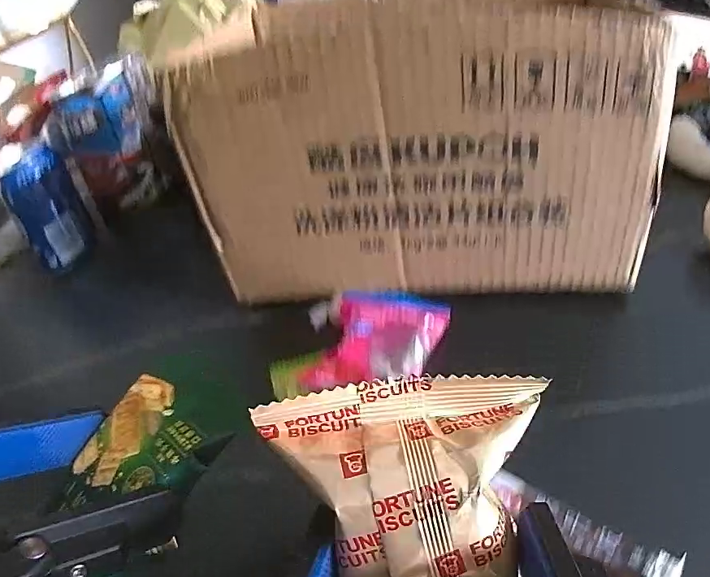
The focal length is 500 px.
depth from camera for the surface at (258,79)
(Unit: meters) Use a full sentence. Answer: In this image, the depth of the surface at (258,79) is roughly 0.204 m.
Which is the more faraway one, the surface at (701,288) or the surface at (86,208)? Use a full sentence. Answer: Measured from the camera, the farther of the surface at (701,288) and the surface at (86,208) is the surface at (86,208).
Which is further off, the surface at (654,568) or the surface at (359,317)? Use a full sentence. Answer: Looking at the surface at (654,568) and the surface at (359,317), the one further back is the surface at (359,317).
what depth is the surface at (310,285) at
(Unit: meters) Tell me briefly. Answer: The depth at the surface at (310,285) is 0.283 m.
So how far away from us is the surface at (531,298) in this picture, in meters? Use a full sentence. Answer: The camera's distance to the surface at (531,298) comes out to 0.265 m.
What's the length of the vector from the surface at (359,317) to the surface at (654,568), in meters? Use a full sentence. Answer: Going straight from the surface at (359,317) to the surface at (654,568) covers 0.172 m.
